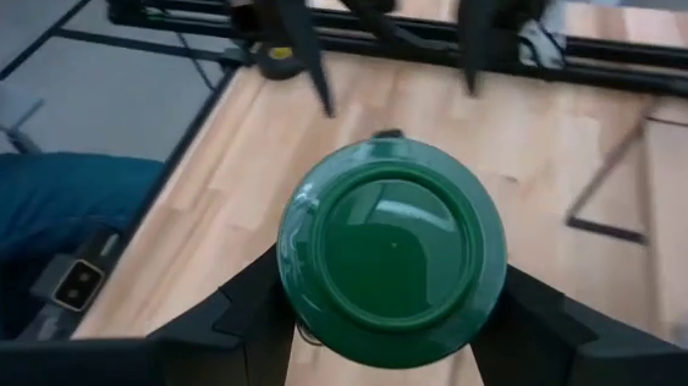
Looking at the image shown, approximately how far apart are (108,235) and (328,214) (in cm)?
44.2

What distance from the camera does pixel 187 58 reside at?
78.53 inches

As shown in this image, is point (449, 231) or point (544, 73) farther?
point (544, 73)

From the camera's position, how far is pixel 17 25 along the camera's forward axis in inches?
90.82

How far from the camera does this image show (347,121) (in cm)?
52.2

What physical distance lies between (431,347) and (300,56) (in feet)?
0.521

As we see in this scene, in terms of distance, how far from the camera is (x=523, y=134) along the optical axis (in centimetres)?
48.6

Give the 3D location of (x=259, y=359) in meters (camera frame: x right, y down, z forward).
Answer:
(-0.014, 0.028, 0.067)

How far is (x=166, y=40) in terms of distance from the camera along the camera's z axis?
2.095 metres

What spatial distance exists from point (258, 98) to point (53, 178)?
437 mm

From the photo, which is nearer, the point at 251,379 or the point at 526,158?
the point at 251,379

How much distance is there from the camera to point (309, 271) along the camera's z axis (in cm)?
7.5

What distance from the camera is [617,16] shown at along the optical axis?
583 mm

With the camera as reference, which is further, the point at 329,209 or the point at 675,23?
the point at 675,23

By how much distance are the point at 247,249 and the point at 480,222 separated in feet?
1.254

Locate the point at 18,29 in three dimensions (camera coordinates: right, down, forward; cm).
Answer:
(-190.0, -95.4, 228.3)

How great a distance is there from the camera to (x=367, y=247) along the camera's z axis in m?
0.076

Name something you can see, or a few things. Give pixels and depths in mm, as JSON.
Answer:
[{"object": "round green lid", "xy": [392, 251], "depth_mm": 76}]
